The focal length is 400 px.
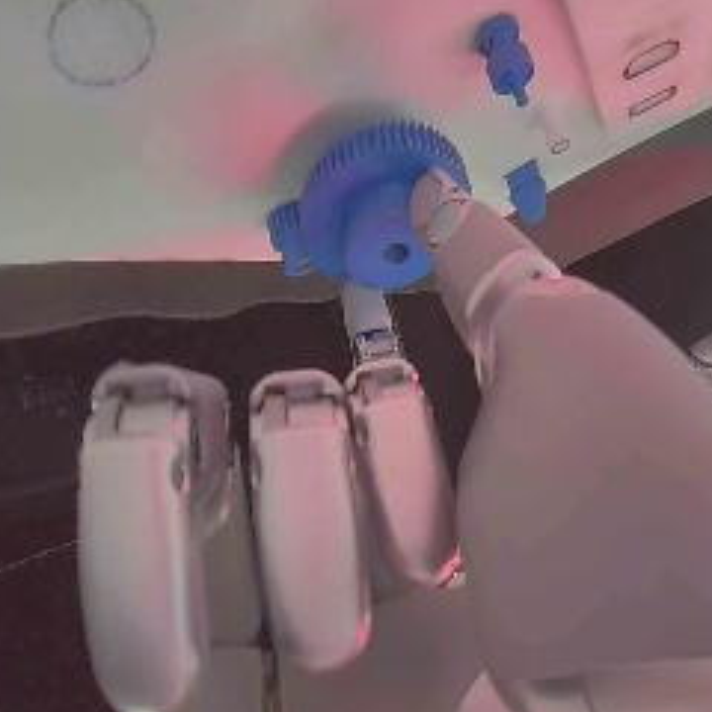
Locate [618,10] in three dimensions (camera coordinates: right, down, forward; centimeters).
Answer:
(7.2, -8.6, 8.3)

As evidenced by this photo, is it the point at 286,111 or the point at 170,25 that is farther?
the point at 286,111

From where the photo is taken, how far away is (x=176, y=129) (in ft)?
0.343

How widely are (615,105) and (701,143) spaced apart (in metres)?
0.177

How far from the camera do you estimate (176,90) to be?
9.2 cm

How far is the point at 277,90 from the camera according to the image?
0.105m

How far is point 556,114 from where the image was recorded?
0.477 feet

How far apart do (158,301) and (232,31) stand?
0.486 ft

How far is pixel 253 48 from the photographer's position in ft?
0.291

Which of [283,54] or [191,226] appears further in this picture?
[191,226]

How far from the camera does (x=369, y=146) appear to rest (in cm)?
12.2

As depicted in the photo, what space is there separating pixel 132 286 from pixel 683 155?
380 mm

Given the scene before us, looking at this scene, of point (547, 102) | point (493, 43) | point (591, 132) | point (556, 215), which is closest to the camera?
point (493, 43)

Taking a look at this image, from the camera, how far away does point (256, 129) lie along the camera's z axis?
0.117 m

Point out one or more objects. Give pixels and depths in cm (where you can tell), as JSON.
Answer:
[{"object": "blue gear", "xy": [378, 209]}, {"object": "small blue peg", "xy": [499, 54], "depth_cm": 9.7}]

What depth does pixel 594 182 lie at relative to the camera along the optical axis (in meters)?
0.247

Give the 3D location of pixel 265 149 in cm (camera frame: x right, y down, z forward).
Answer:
(-3.2, -5.4, 12.8)
